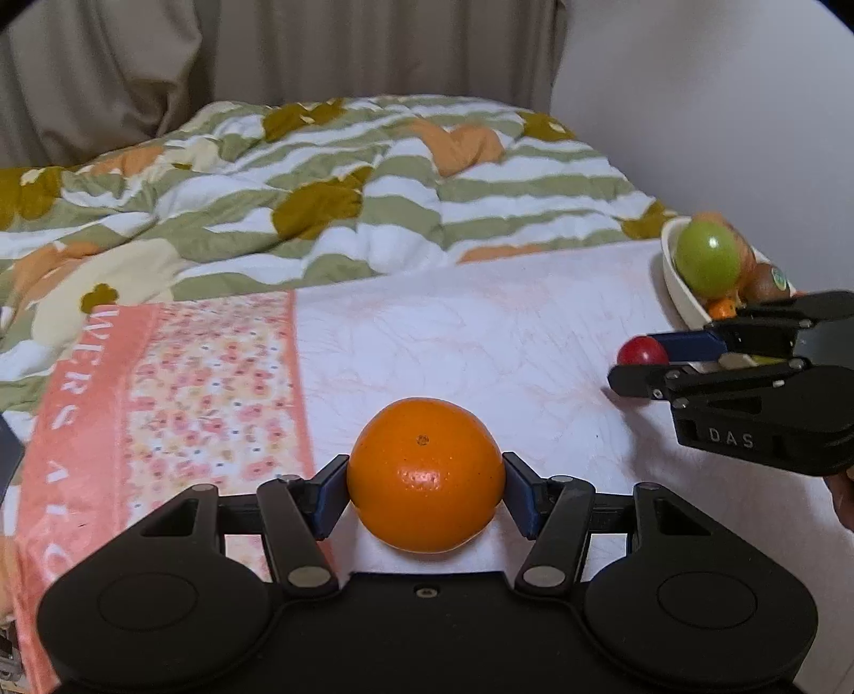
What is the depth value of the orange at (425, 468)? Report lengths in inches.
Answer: The camera is 4.8 in from the orange at (425, 468).
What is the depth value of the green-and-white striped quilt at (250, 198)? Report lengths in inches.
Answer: The camera is 23.1 in from the green-and-white striped quilt at (250, 198).
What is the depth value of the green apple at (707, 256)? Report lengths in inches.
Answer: The camera is 8.3 in from the green apple at (707, 256).
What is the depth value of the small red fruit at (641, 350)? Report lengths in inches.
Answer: The camera is 7.8 in from the small red fruit at (641, 350).
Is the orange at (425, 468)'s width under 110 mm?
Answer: Yes.
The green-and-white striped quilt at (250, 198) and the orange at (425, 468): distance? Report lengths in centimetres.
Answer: Somewhere around 64.3 cm.
